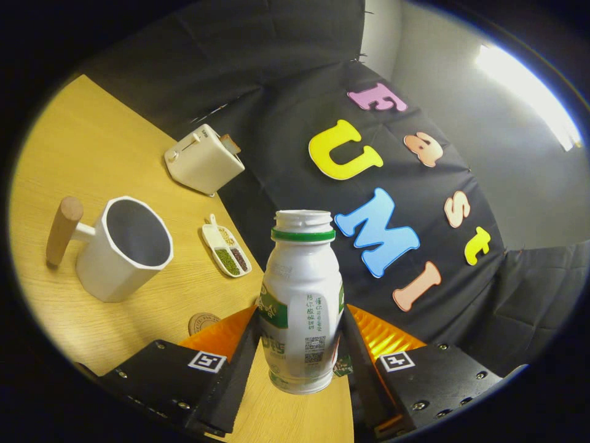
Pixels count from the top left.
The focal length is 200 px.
Operator: Looking at this photo, what's the depth of the bottle seen at (302,307)? No need to be exact.
Robot: Approximately 10 centimetres
Operator: Tell me: the point at (200,183) or the point at (375,142), which is nearer the camera?
Robot: The point at (200,183)
Operator: If I'm looking through this camera, how far away is the point at (231,332)? No need to be exact.
Robot: Approximately 10 centimetres
Operator: Is the point at (373,179) farther from the camera than the point at (407,343)? Yes or no?
Robot: Yes
Operator: Estimate the camera's range to the point at (145,218). No need to be exact.
Robot: Approximately 17 centimetres
Operator: Camera distance of the point at (463,309)? No need to be exact.
Robot: Approximately 67 centimetres
Operator: What's the length of the vector from the bottle seen at (302,307) to the point at (145,218)? No need to be exact.
Robot: Approximately 18 centimetres
